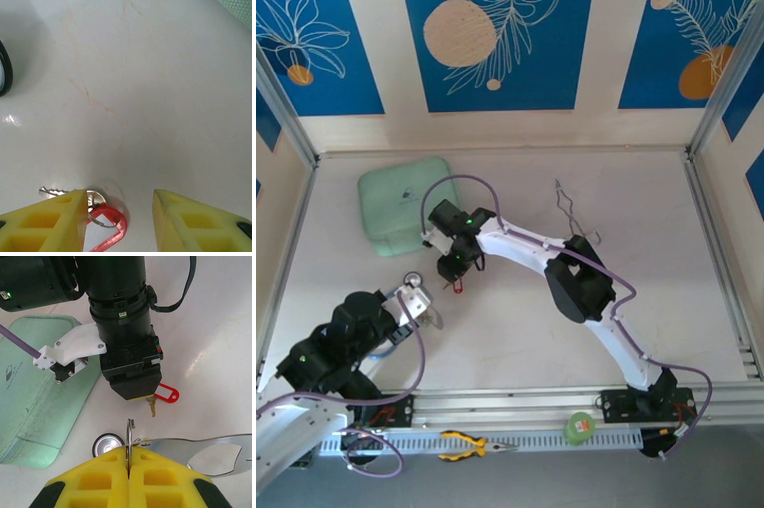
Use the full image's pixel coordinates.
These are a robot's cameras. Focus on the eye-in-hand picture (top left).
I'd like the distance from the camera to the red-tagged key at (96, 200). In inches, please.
4.4 in or so.
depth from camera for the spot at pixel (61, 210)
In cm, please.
It's about 7.0 cm away.
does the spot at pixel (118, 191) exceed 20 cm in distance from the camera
no
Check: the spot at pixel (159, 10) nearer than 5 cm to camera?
no
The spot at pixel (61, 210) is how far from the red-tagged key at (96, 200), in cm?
approx 4.4 cm
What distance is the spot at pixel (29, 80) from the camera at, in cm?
It's about 10.9 cm away.
